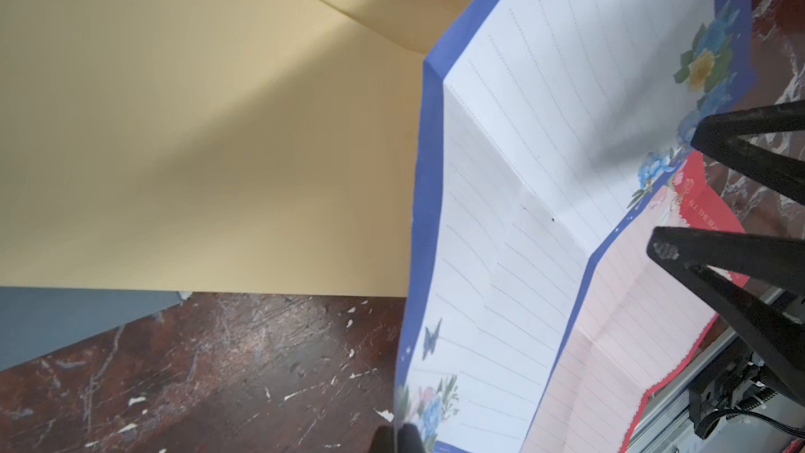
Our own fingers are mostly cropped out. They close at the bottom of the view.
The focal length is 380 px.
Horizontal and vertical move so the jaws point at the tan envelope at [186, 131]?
2.6 inches to the left, 2.4 inches up
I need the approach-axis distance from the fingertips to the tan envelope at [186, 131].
2.1 inches
